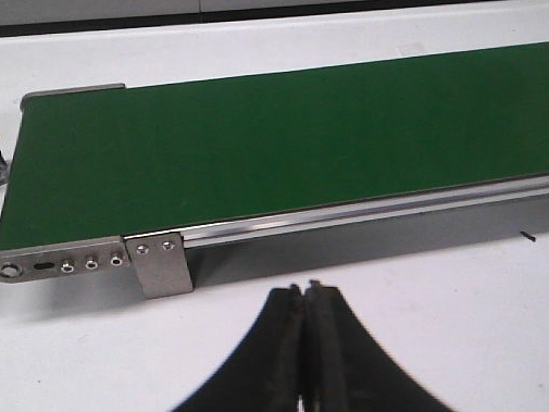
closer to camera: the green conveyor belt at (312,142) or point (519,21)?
The green conveyor belt at (312,142), it seems.

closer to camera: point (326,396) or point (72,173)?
Point (326,396), it seems.

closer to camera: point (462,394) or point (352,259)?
Point (462,394), it seems.

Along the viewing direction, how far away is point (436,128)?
Looks like 15.5 inches.

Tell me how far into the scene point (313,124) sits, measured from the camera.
Estimated at 15.8 inches.

